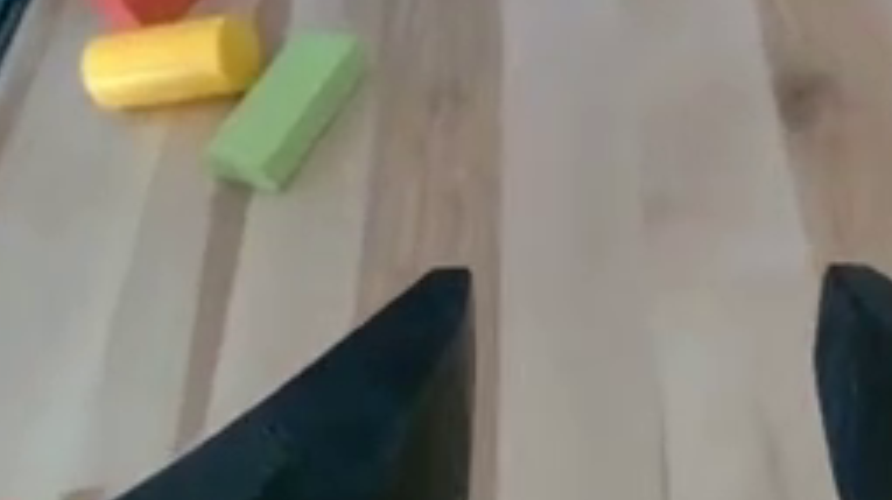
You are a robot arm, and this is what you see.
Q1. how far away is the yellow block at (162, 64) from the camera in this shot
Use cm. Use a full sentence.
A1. The depth of the yellow block at (162, 64) is 41.1 cm.

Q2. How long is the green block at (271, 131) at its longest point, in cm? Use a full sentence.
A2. The overall length of the green block at (271, 131) works out to 6.2 cm.

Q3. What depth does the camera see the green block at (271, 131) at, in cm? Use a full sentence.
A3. The depth at the green block at (271, 131) is 38.0 cm.

